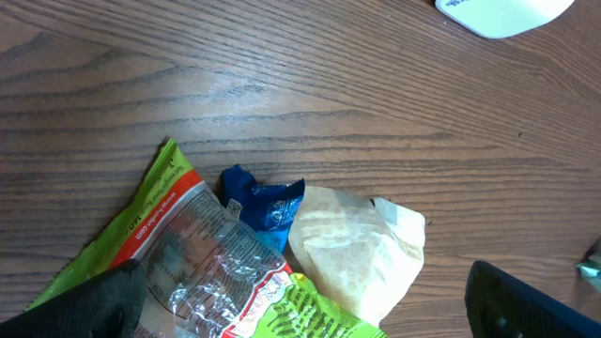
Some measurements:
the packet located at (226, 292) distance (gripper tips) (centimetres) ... 8.3
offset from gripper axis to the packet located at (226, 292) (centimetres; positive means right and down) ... (-3.9, 5.7)
